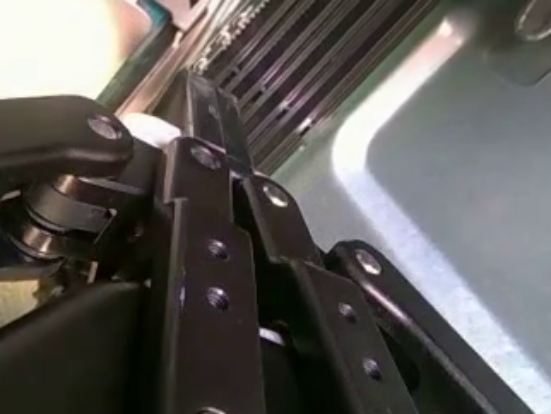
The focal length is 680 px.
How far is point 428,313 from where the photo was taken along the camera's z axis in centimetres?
11.7

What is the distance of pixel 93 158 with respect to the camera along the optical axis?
3.88 inches

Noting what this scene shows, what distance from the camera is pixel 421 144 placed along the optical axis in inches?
7.17

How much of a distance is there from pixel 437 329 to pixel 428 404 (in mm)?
13

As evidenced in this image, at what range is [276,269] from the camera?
103 millimetres

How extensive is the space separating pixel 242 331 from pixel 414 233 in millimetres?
100

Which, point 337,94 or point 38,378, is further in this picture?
point 337,94

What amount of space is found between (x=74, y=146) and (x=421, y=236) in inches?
3.94

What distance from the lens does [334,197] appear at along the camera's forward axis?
0.621 ft

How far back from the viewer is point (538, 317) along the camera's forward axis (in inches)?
5.92

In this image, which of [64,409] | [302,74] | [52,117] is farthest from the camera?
[302,74]

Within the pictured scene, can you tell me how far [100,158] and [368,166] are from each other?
0.102 m

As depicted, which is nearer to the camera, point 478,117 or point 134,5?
point 134,5

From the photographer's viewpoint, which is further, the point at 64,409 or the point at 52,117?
the point at 52,117

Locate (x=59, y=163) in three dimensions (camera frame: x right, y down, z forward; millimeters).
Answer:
(-31, -6, 94)

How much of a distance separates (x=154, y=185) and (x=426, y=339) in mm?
48

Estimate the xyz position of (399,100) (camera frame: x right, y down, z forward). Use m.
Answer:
(0.033, -0.029, 0.189)

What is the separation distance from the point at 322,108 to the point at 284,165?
0.019m

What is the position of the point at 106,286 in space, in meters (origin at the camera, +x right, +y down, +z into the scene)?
(-0.021, 0.010, 0.084)

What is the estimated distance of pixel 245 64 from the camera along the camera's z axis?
0.540 feet

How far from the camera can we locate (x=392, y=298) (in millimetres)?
114

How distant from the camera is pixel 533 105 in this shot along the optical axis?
6.61 inches

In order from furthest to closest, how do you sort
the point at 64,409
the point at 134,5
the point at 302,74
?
the point at 302,74 > the point at 134,5 > the point at 64,409
